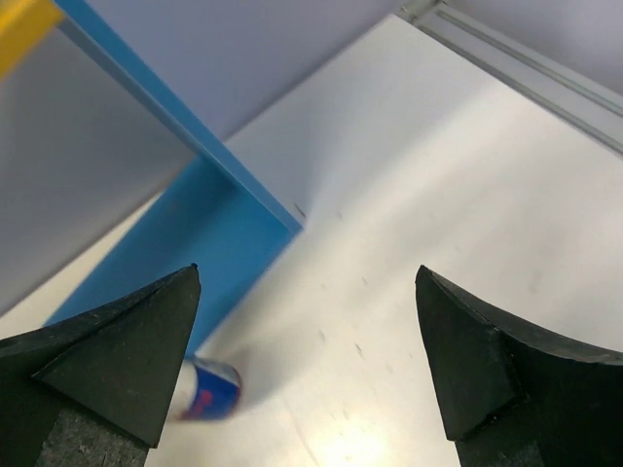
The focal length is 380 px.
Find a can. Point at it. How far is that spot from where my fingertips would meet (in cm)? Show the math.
Where the fingertips would meet: at (305, 279), depth ~ 14.9 cm
Can: at (206, 394), depth ~ 30.4 cm
Forward = object depth - fingertip depth = 30.4 - 14.9 = 15.5 cm
Right of the fingertips ~ -8.5 cm
Down from the fingertips ~ 11.2 cm
Straight-line distance = sqrt(forward**2 + right**2 + down**2) = sqrt(15.5**2 + (-8.5)**2 + 11.2**2) = 20.9 cm
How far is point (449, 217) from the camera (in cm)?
34.5
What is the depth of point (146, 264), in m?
0.45
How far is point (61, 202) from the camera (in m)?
0.46
